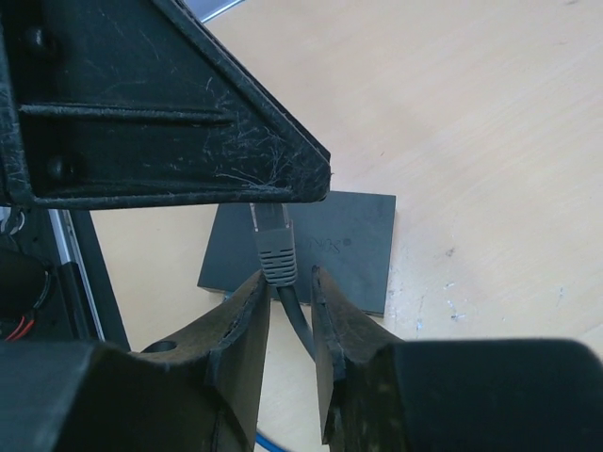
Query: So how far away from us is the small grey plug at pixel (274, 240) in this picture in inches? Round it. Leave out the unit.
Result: 5
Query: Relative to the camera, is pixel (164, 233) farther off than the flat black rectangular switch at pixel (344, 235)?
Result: yes
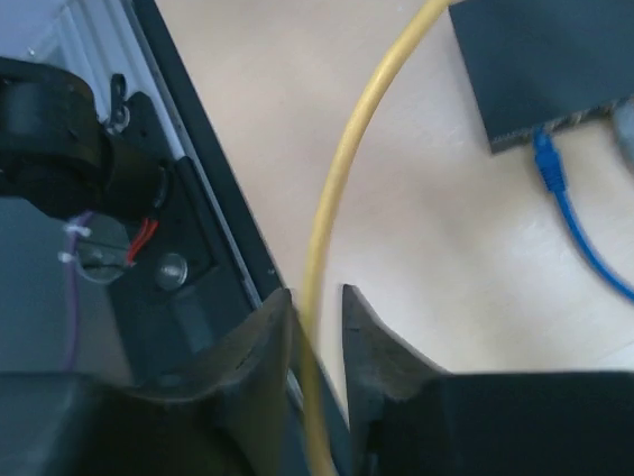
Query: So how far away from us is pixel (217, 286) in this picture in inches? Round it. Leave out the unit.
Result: 14
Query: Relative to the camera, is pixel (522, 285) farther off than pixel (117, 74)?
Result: no
